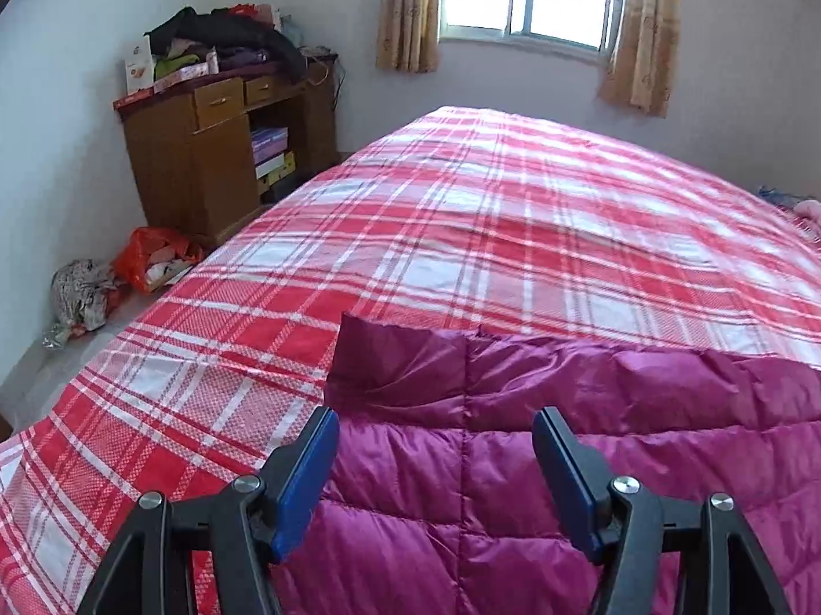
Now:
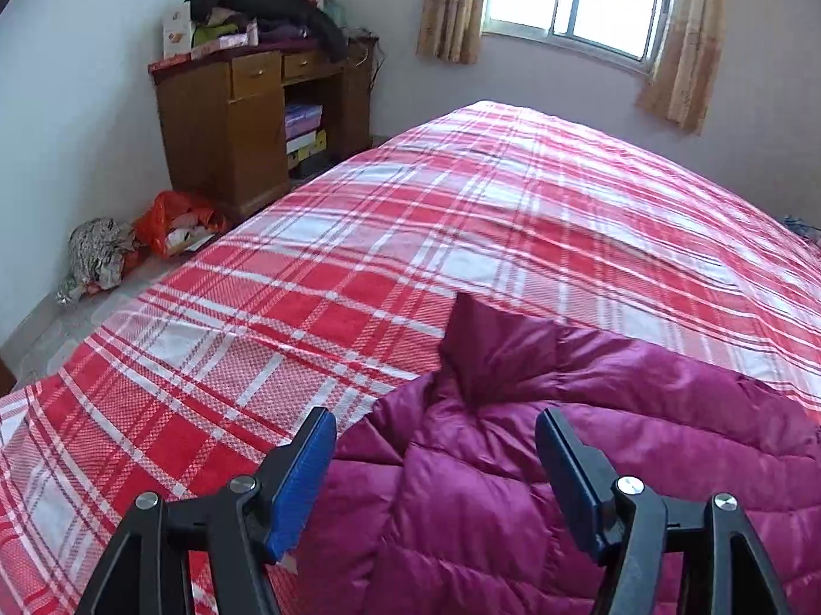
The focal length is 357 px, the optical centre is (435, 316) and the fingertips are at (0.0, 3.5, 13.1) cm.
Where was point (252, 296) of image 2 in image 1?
[222, 325]
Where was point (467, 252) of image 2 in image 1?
[428, 260]
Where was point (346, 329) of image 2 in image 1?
[311, 349]
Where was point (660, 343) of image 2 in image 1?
[632, 329]
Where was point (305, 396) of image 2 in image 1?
[276, 418]
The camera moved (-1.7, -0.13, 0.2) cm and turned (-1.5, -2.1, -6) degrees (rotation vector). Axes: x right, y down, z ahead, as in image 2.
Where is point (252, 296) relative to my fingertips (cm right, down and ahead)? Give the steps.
In image 1: (222, 325)
Lens distortion: too large to triangulate
Depth ≈ 24.0 cm
Right of the camera ≈ -13.6 cm
Down from the camera ≈ -1.5 cm
From the fingertips = (right, down, depth) - fingertips = (-13.6, -1.5, 24.0) - (0.0, 3.5, 13.1) = (-13.6, -5.0, 10.9) cm
Between the fingers? no
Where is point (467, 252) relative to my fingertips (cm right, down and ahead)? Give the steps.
In image 1: (428, 260)
Lens distortion: small
With the camera's turn undone = (428, 260) rotated by (1.5, 2.1, 6) degrees = (447, 251)
Parallax in x = 447 - 467 = -20 px
Pixels from centre = 447 - 435 = 12 px
Depth = (focal length × move right - pixels from centre × move ahead) / parallax = (357 × (-1.7) - 12 × 0.2) / (-20) = (-606.9 - 2.4) / (-20) = -609.3 / (-20) = 30.5 cm
Right of the camera = (x - centre x) × depth / focal length = (467 - 435) × 30.5 / 357 = 2.7 cm
Down from the camera = (y - centre y) × depth / focal length = (252 - 316) × 30.5 / 357 = -5.5 cm
From the fingertips = (right, down, depth) - fingertips = (2.7, -5.5, 30.5) - (0.0, 3.5, 13.1) = (2.7, -9.0, 17.4) cm
Between the fingers? no
